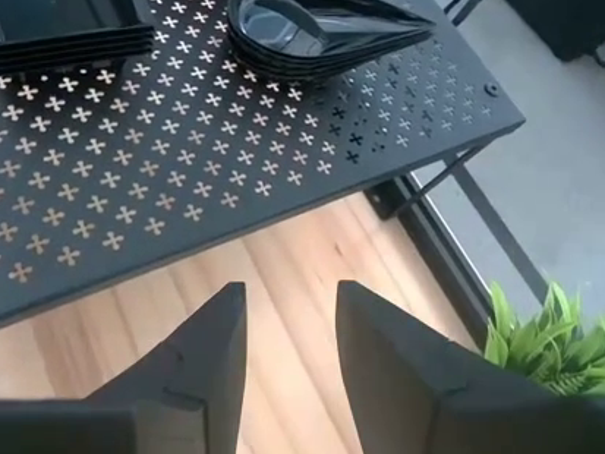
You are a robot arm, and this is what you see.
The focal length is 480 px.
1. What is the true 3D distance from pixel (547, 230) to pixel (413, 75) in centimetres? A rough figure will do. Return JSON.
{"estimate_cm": 161}
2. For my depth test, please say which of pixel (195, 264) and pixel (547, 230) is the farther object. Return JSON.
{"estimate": "pixel (547, 230)"}
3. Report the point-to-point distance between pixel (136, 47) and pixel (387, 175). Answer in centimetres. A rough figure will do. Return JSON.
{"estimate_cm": 12}
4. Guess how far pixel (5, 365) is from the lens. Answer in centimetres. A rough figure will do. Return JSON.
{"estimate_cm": 25}
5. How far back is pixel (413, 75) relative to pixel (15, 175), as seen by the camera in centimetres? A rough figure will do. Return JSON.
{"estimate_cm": 10}
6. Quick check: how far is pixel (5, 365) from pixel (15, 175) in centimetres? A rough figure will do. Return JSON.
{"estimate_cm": 14}
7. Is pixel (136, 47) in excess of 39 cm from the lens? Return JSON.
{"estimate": false}
